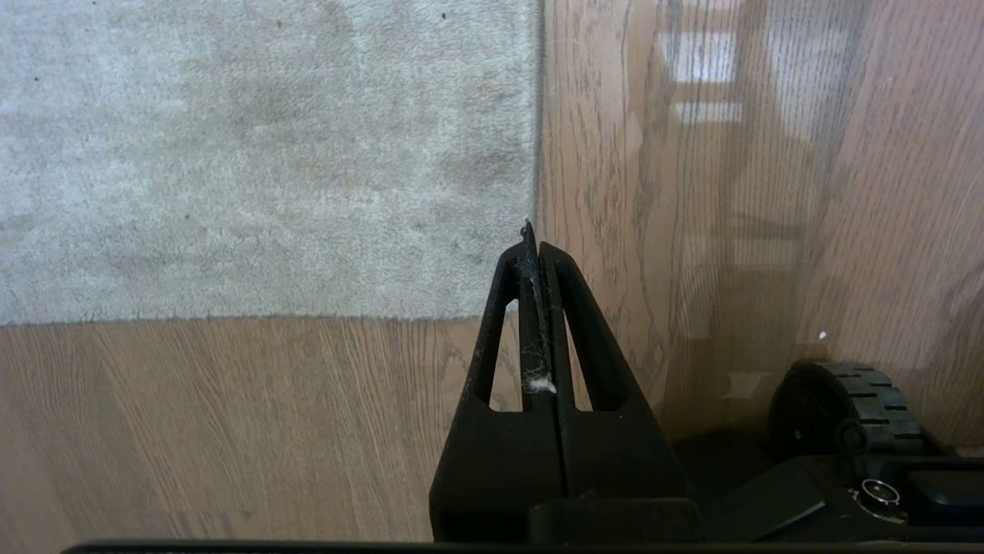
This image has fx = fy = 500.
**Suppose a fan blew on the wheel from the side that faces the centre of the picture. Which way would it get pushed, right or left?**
right

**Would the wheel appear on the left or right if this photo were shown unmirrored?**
right

